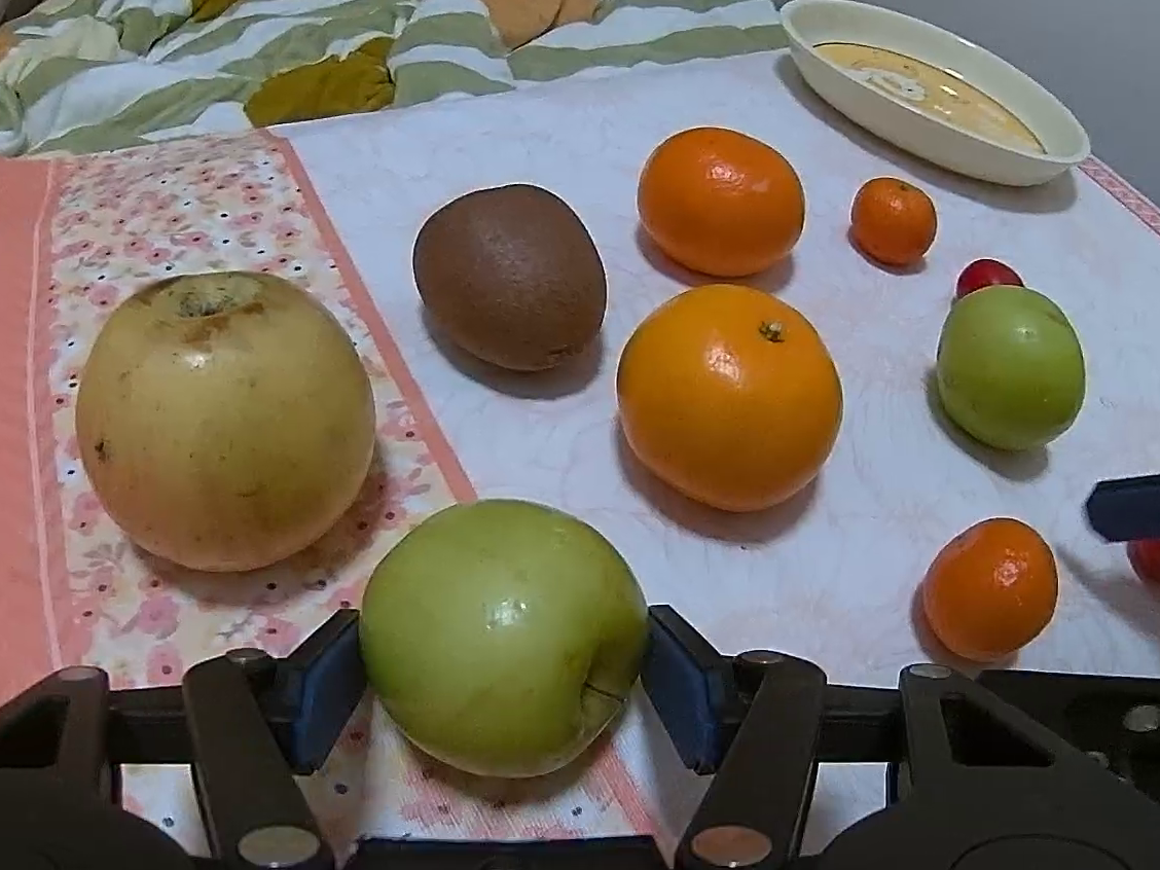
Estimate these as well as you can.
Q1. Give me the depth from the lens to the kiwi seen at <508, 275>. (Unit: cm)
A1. 20.5

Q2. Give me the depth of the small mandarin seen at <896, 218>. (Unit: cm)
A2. 25.9

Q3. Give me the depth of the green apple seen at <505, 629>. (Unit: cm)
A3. 12.3

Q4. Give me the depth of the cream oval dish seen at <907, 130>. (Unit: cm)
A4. 31.4

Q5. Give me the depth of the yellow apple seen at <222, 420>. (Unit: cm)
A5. 14.6

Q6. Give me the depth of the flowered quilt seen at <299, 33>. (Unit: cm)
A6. 78.6

